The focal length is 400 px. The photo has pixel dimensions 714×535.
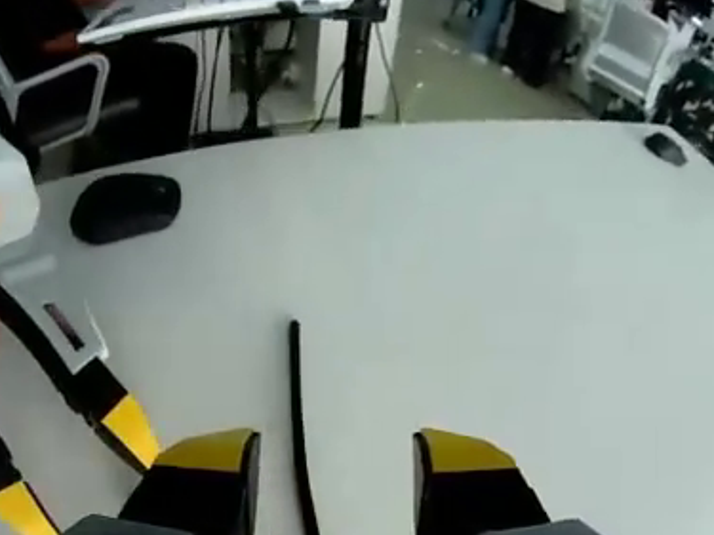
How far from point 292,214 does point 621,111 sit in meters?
2.624

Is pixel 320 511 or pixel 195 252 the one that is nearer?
pixel 320 511

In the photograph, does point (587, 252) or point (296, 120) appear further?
point (296, 120)

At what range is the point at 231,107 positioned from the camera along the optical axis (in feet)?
5.322

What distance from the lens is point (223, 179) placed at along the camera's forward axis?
34.8 centimetres

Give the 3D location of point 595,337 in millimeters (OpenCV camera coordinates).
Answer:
(191, 59, 280)

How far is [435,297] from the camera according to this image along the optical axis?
28.9cm

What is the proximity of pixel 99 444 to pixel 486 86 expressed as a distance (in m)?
3.138

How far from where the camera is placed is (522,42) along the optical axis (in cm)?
285.4

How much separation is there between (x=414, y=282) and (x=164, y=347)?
0.180 metres

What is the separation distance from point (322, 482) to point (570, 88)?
3.537 metres

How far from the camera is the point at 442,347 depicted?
0.858ft

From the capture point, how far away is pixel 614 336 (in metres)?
0.283

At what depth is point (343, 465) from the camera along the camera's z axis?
0.659 feet

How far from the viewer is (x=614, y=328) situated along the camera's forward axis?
289 millimetres

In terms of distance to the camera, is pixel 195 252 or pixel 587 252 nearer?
pixel 195 252

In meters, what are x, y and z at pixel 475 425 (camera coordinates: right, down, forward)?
(0.073, 0.096, 0.225)

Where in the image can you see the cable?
[296,387]
